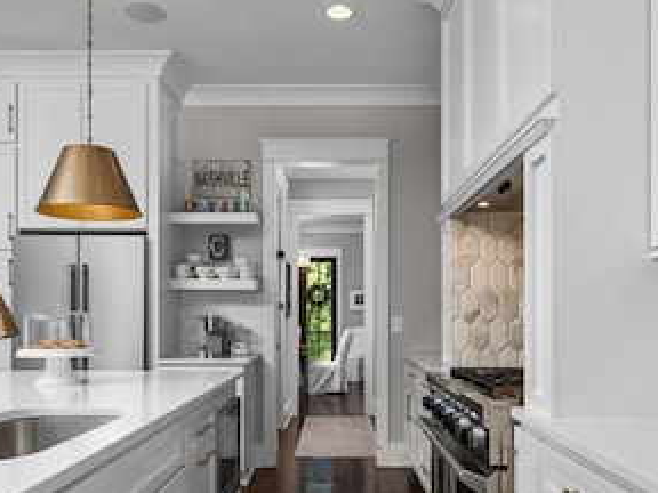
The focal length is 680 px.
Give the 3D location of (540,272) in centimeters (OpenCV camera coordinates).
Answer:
(61, 8, 195)

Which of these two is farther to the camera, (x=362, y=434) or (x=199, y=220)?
(x=362, y=434)

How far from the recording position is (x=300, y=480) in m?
4.48

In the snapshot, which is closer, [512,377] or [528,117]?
[528,117]

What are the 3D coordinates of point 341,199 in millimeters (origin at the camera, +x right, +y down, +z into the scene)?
(150, -527, 8128)

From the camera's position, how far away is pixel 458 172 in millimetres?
3194

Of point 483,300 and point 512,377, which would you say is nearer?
point 512,377

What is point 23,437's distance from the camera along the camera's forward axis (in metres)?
1.95

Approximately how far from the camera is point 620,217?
1.86 m

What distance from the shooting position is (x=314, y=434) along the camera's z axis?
622 cm

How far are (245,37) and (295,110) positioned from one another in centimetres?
97

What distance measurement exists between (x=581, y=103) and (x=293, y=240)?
5.67 meters

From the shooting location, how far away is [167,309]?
15.7 feet

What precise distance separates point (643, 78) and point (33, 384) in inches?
92.4

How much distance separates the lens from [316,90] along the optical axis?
5.10 metres

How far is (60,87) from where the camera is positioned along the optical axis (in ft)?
15.2

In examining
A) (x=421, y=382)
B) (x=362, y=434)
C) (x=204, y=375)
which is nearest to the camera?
(x=204, y=375)

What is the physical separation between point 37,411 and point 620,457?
5.20 feet

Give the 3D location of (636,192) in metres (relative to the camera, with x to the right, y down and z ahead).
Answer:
(0.84, -0.14, 1.87)

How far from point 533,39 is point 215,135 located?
3441 millimetres

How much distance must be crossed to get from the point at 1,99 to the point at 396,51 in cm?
262

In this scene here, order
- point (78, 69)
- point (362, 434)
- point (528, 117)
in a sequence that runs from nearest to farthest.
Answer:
1. point (528, 117)
2. point (78, 69)
3. point (362, 434)

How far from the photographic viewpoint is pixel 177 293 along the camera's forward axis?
16.4 feet
